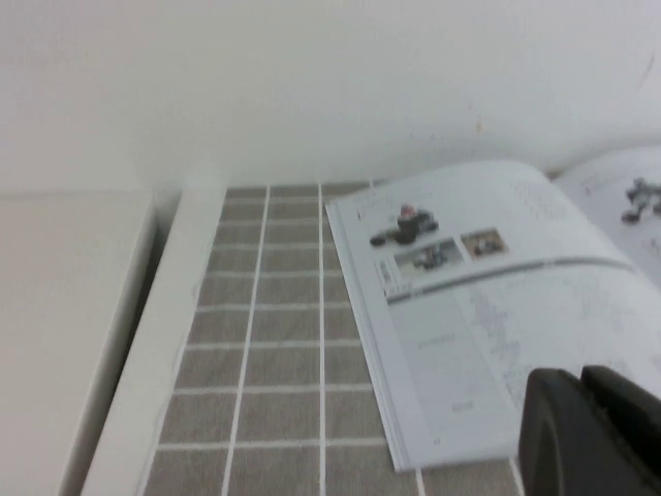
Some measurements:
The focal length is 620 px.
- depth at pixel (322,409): 36.0cm
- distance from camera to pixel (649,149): 57.1cm
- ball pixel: not found
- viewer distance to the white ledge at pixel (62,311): 45.0cm
